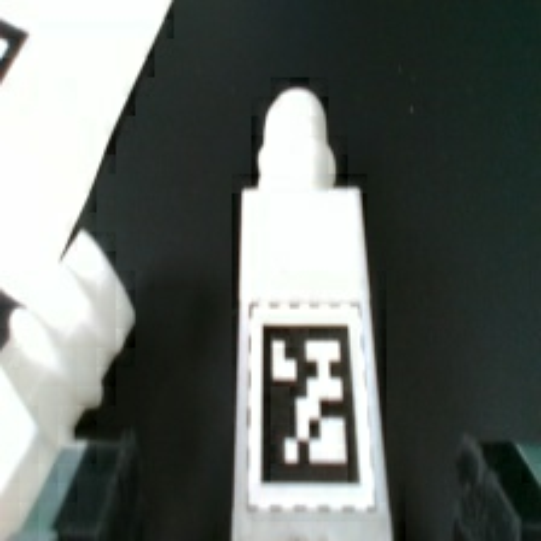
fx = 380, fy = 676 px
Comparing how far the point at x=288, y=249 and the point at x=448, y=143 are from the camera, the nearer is the point at x=288, y=249.
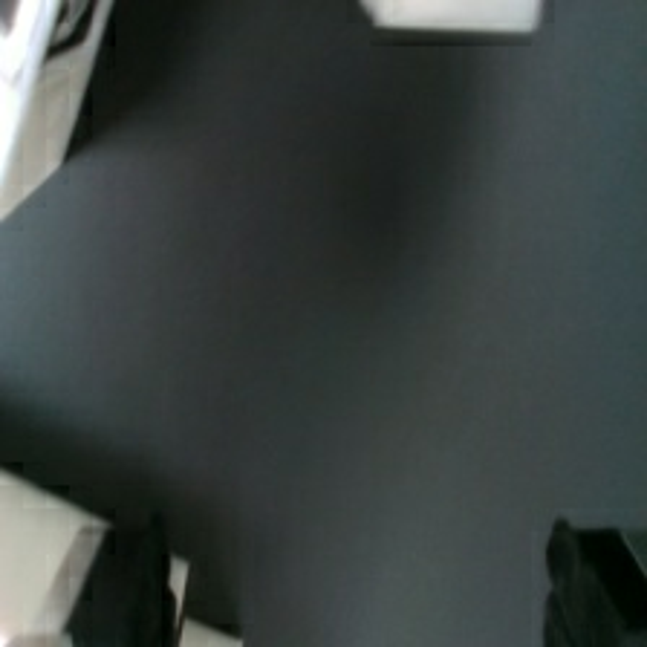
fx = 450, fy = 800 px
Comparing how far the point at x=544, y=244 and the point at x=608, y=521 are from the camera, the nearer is the point at x=544, y=244.
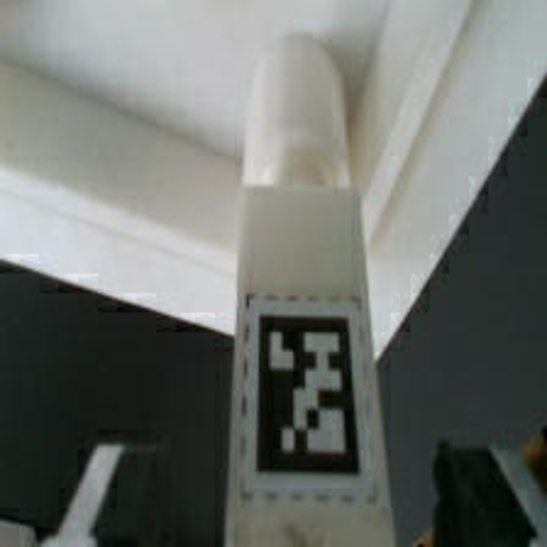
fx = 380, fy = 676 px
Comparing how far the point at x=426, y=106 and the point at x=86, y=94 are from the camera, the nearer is the point at x=426, y=106.
